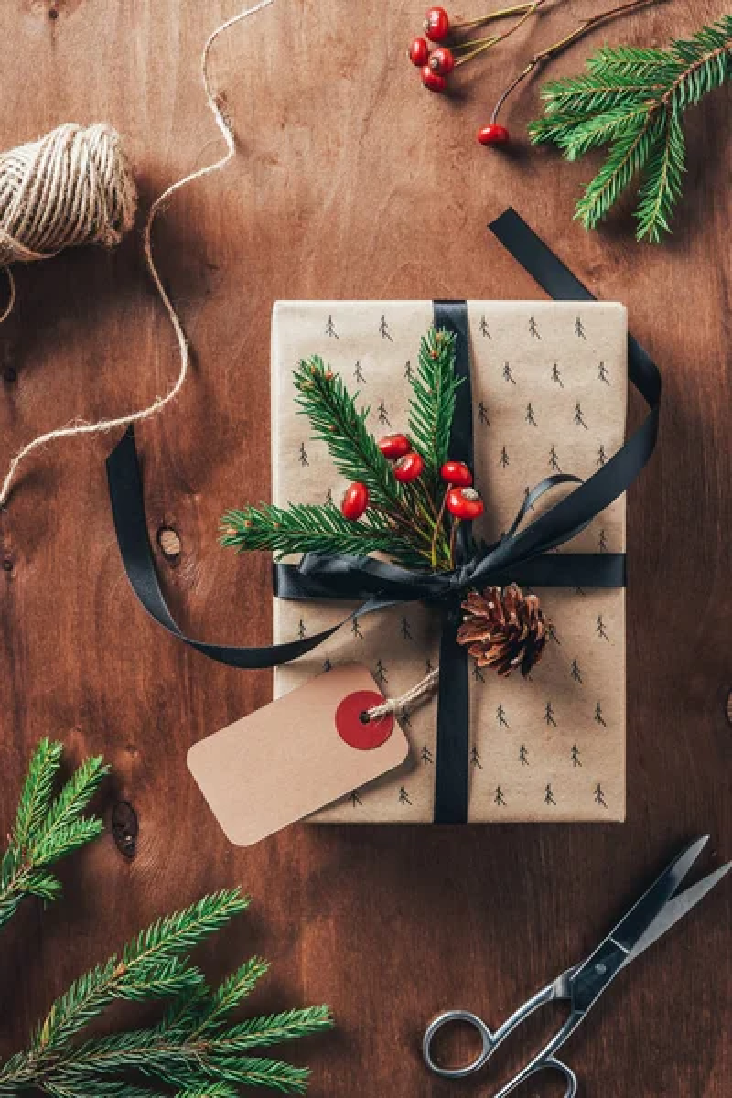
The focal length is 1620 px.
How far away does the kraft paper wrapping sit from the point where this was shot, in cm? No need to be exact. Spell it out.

Seventy-nine centimetres.

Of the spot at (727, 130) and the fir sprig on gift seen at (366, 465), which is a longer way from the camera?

The spot at (727, 130).

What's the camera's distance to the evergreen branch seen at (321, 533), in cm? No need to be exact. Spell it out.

Seventy-four centimetres.

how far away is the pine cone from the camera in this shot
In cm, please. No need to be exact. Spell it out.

Seventy-five centimetres.

